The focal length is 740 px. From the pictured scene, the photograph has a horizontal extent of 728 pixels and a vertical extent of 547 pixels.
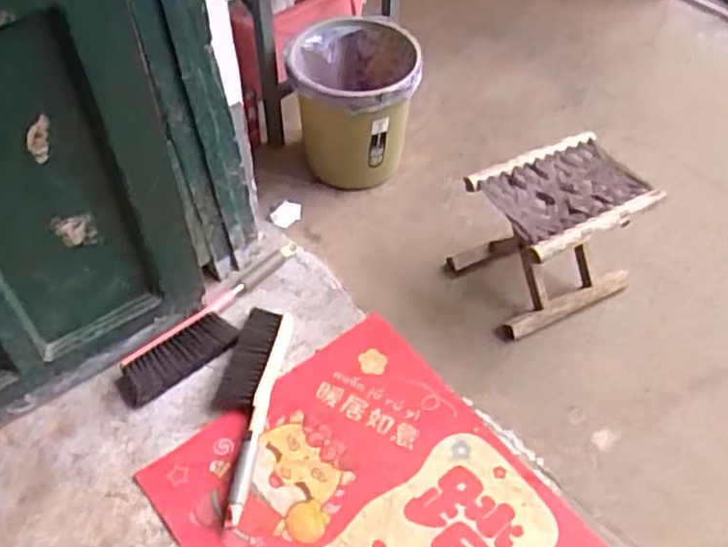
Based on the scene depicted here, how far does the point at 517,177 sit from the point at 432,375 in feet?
1.23

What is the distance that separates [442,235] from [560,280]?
0.25 metres

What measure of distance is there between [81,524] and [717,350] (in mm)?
1122

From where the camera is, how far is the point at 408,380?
1283 mm

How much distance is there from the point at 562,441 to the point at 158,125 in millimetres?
808

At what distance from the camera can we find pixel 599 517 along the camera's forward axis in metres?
1.14

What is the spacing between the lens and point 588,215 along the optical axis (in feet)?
4.10

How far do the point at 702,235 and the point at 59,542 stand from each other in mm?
1294

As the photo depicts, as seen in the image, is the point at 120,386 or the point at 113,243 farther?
the point at 120,386

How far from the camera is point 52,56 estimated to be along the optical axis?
932 millimetres

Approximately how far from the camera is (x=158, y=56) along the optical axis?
102.0 centimetres

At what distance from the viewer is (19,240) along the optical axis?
108.3 cm

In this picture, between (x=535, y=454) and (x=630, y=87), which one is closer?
(x=535, y=454)

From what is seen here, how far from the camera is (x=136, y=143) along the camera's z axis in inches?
43.06

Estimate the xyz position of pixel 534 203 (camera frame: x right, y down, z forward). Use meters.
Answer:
(0.292, -0.119, 1.268)

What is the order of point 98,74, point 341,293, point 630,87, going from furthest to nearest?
point 630,87, point 341,293, point 98,74

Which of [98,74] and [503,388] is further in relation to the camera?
[503,388]

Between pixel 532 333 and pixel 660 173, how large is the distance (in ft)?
1.71

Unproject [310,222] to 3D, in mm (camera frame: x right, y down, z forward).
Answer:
(-110, -105, 1534)

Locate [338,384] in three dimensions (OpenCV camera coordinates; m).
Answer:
(-0.044, 0.193, 1.289)

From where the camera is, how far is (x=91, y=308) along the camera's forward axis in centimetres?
121.3

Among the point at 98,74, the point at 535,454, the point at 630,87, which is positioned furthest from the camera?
the point at 630,87

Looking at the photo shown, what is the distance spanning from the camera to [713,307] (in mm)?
1406
